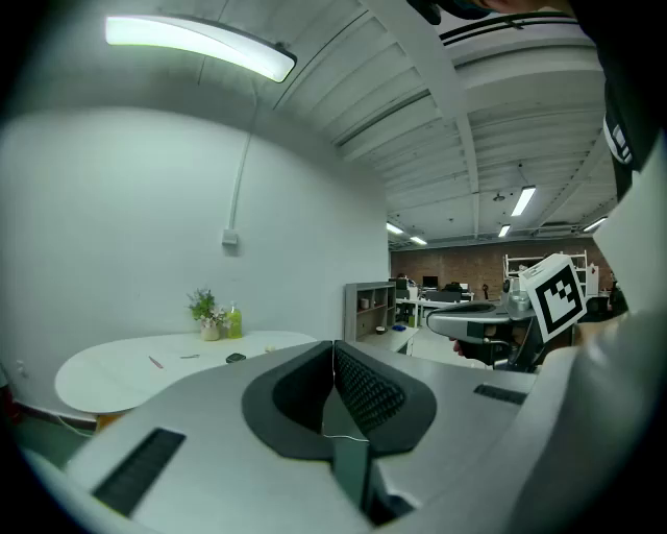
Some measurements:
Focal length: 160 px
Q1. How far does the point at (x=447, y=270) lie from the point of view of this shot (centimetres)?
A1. 405.2

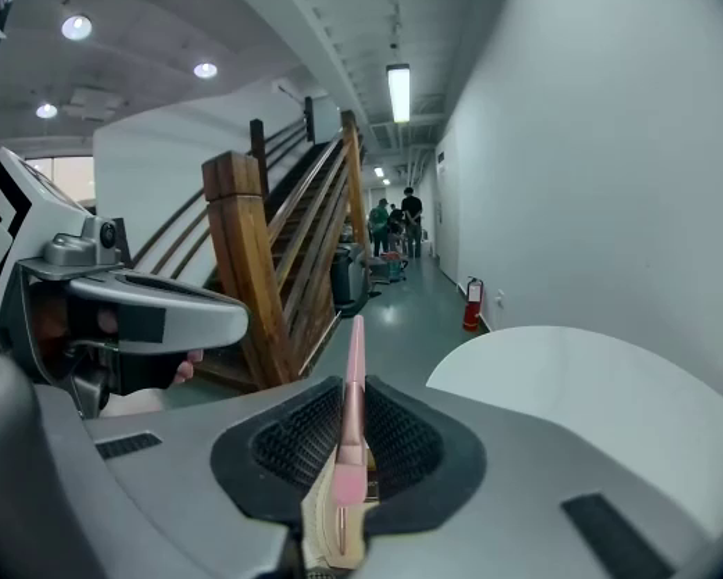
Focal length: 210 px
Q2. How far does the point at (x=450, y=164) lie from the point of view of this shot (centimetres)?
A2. 248.3

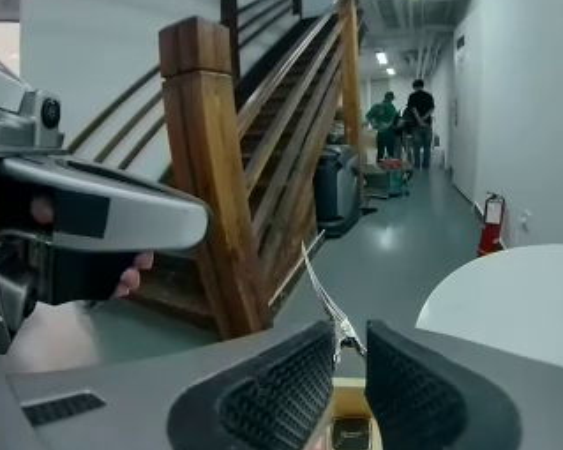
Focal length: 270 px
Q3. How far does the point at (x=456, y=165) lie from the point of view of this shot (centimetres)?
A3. 306.1

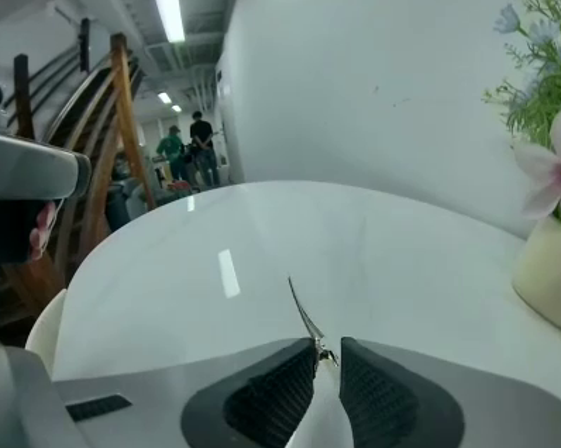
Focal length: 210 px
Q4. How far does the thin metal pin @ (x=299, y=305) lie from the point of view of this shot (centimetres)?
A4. 18.9

